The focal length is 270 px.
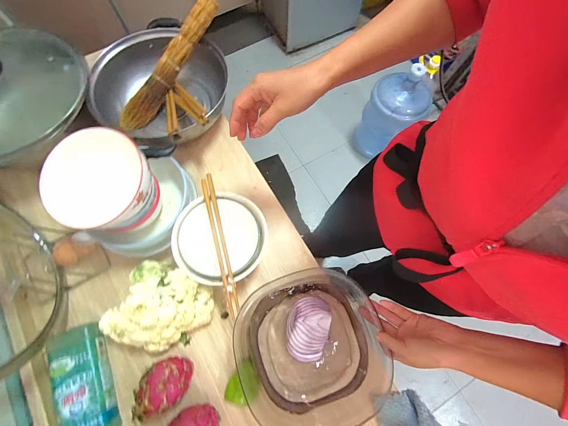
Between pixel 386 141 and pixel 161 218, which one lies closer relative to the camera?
pixel 161 218

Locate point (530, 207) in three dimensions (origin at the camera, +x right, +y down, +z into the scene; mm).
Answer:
(143, -3, 155)

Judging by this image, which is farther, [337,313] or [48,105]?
[48,105]

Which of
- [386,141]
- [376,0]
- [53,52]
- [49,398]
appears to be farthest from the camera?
[376,0]

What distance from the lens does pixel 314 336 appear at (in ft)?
1.35

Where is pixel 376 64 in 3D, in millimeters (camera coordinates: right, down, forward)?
(106, -171, 308)

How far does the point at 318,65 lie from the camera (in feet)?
0.97

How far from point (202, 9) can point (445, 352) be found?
68.5 cm

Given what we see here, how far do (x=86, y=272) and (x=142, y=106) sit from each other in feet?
1.13

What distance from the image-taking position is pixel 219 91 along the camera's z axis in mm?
597

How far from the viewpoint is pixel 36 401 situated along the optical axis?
0.40 metres

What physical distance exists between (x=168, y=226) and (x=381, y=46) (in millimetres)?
409

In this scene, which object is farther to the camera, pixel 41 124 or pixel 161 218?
pixel 41 124

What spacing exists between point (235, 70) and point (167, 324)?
1426 mm

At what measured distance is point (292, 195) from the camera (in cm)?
134.2

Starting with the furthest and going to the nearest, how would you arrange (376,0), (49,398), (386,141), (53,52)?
(376,0), (386,141), (53,52), (49,398)

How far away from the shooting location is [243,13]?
4.977 ft

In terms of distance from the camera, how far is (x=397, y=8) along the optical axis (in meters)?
0.28

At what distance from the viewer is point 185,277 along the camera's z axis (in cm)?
41.7

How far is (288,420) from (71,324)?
39.3 cm

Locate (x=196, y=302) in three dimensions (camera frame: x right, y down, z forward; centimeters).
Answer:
(-14.1, 14.4, 43.2)

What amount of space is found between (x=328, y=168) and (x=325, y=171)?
20 mm

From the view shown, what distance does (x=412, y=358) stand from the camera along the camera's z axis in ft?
1.15
